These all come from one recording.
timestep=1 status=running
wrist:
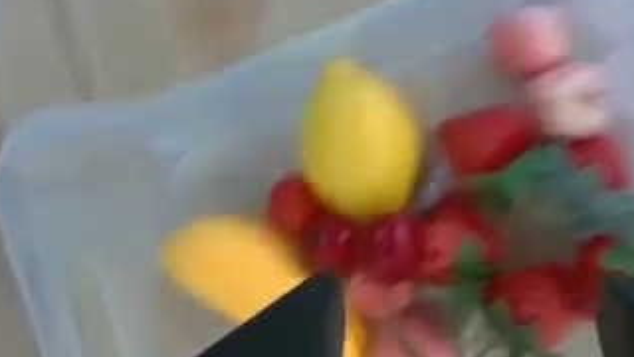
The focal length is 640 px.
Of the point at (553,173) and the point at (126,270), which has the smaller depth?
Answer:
the point at (553,173)
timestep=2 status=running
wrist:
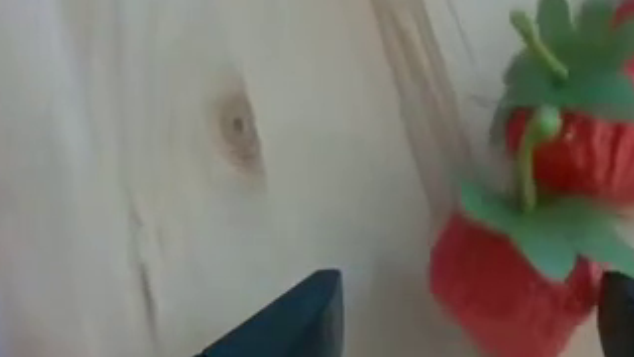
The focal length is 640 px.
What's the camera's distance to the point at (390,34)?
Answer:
5.5in
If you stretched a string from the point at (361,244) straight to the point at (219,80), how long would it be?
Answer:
1.9in
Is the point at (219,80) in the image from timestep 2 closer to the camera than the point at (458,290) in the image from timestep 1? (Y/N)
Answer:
Y
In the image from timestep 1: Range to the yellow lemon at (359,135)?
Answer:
8.6in
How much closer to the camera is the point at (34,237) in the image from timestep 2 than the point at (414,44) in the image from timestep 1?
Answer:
4.2in
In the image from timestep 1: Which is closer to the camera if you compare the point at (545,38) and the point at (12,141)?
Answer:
the point at (545,38)
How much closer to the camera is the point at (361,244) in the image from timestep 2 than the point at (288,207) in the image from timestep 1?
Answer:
4.3in
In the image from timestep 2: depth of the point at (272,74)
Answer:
5.6in
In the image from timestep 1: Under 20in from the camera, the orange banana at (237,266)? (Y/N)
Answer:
Y
